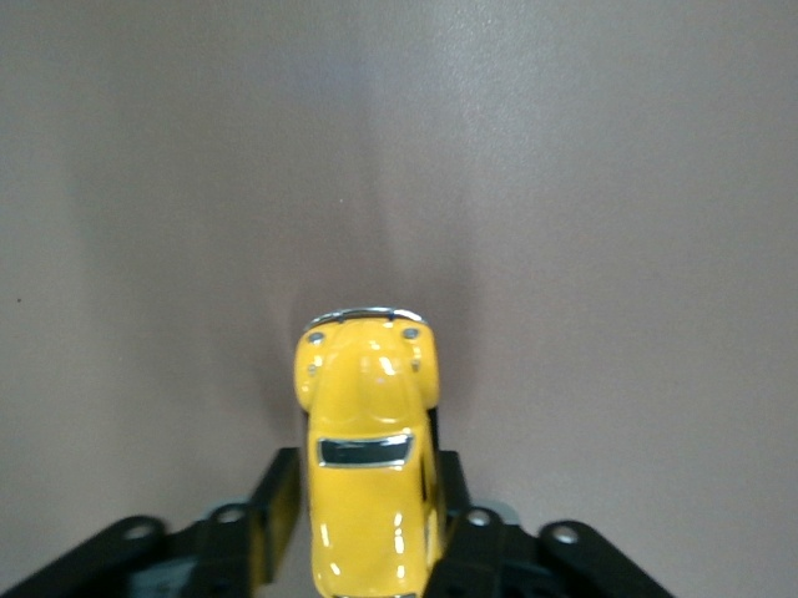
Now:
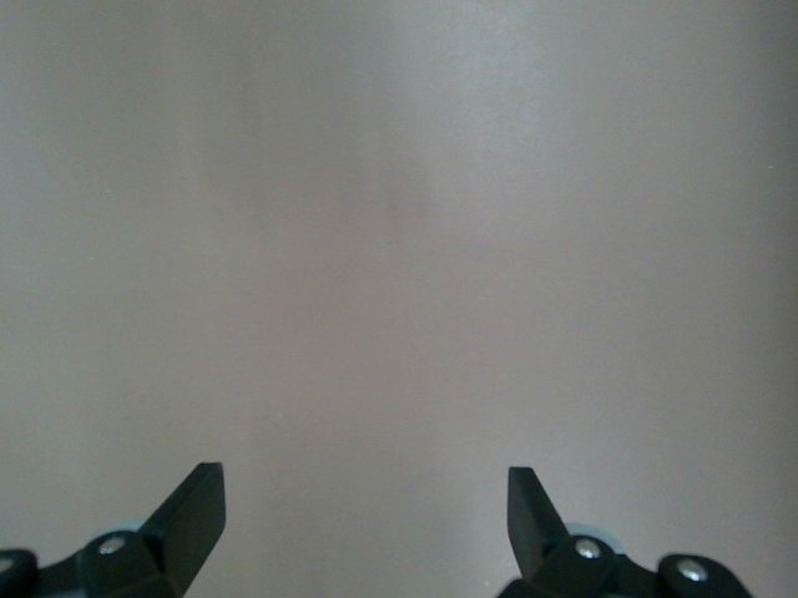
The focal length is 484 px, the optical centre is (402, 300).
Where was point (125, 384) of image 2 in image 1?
out of view
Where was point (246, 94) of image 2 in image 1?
[168, 134]
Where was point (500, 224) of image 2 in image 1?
[712, 432]
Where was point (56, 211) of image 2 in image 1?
out of view
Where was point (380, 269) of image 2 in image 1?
hidden
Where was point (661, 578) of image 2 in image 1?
on the gripper
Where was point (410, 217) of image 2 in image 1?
[527, 412]
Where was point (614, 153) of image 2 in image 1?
out of view
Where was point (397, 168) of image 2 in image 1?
[501, 311]
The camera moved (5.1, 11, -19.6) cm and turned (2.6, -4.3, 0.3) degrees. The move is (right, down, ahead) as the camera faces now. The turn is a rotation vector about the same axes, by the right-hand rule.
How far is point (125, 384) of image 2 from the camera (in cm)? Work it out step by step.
In image 1: out of view, so can't triangulate
Depth by eye: about 38.7 cm
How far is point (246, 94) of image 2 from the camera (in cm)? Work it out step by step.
In image 1: (168, 134)
Lens distortion: small
Corrected for the turn = (168, 134) rotated by (-2.6, 4.3, -0.3) degrees = (213, 164)
Shift in y = 164 - 94 = 70 px
Pixels from centre = 164 - 300 = -136 px
Depth = (focal length * move down - pixels from centre * move ahead) / shift = (484 * 11 - (-136) * (-19.6)) / 70 = (5324 - 2665.6) / 70 = 2658.4 / 70 = 38.0 cm
